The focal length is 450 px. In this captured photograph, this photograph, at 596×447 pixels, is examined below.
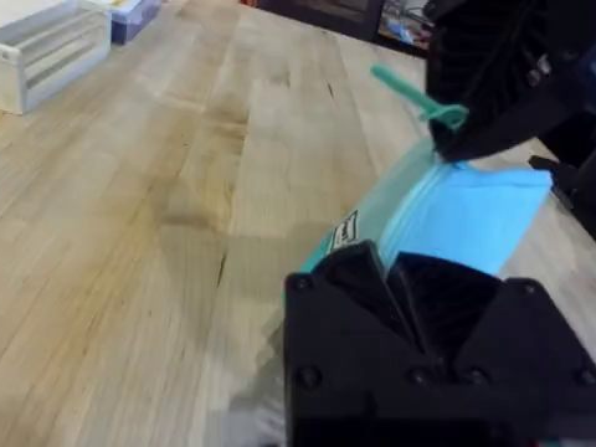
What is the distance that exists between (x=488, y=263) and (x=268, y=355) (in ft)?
0.413

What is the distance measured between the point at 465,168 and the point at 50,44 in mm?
383

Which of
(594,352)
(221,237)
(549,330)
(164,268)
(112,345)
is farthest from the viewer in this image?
(594,352)

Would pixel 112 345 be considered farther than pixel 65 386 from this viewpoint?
Yes

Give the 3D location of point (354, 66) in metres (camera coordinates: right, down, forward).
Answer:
(0.105, -0.295, 0.859)

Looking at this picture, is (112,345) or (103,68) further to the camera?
(103,68)

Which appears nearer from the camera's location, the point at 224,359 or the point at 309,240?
the point at 224,359

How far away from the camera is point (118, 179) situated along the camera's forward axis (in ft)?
1.110

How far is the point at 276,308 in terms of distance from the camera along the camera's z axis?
27.9cm

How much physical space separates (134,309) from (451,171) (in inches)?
7.10

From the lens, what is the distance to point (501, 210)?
0.234 meters

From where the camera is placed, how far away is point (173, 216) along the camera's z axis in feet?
1.056

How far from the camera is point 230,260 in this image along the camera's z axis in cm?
30.2

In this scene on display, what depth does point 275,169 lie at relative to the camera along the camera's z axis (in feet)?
1.401

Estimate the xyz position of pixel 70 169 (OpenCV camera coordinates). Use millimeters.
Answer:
(-169, -40, 328)

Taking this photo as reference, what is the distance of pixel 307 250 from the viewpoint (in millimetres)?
338

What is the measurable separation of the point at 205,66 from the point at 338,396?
1.906 feet

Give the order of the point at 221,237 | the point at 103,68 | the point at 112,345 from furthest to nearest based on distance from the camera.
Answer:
the point at 103,68 → the point at 221,237 → the point at 112,345

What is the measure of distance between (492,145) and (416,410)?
144 mm

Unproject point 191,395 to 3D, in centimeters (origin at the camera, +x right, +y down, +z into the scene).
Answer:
(-5.1, 8.3, 21.5)

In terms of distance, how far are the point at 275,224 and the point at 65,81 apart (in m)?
0.258

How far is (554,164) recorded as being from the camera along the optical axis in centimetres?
64.1

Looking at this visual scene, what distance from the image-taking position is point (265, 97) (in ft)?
1.891
